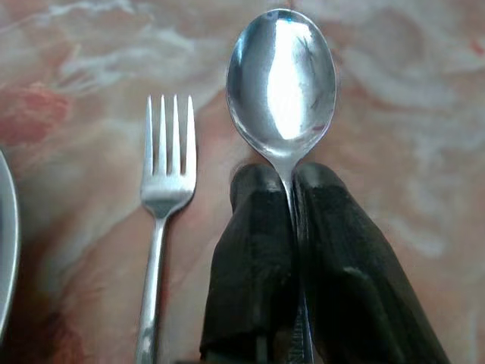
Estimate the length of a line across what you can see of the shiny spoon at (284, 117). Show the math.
True size ≈ 4.2 cm
Opposite edges: (227, 99), (326, 131)
Size in pixels = √((326 - 227)² + (131 - 99)²) = 104 px
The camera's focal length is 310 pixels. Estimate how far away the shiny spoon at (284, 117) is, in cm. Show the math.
Distance from the camera = focal length · true size / size in pixels = 310 · 4.2 / 104 = 12.5 cm
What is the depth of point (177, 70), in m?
0.172
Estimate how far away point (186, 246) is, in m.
0.114
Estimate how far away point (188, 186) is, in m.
0.125
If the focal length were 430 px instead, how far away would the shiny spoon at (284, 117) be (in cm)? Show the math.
Distance from the camera = focal length · true size / size in pixels = 430 · 4.2 / 104 = 17.4 cm
